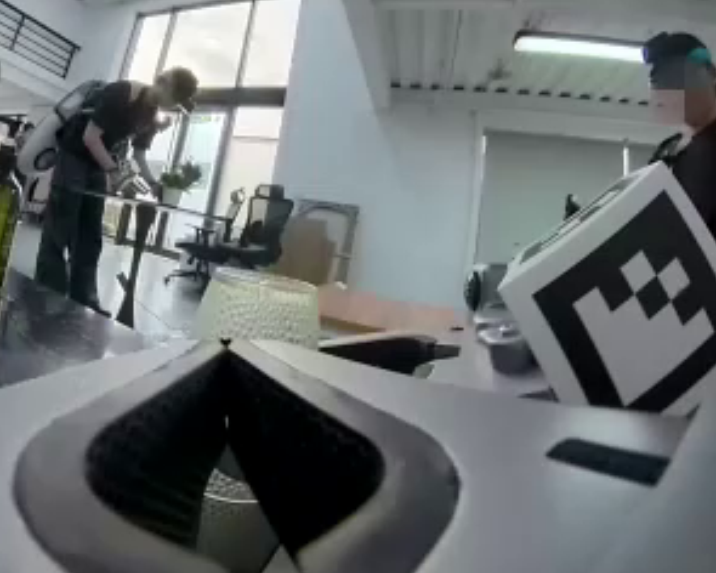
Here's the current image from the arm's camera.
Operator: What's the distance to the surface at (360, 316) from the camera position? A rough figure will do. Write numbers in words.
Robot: one hundred thirty-nine centimetres
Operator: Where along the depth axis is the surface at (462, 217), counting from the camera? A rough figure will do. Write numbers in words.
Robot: four hundred seven centimetres
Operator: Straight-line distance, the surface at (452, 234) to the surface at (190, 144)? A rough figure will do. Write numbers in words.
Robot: three hundred forty-eight centimetres
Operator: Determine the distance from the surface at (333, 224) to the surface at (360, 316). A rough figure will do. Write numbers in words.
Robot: two hundred eighty-seven centimetres
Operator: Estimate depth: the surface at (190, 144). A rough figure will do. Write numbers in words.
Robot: four hundred twenty-nine centimetres
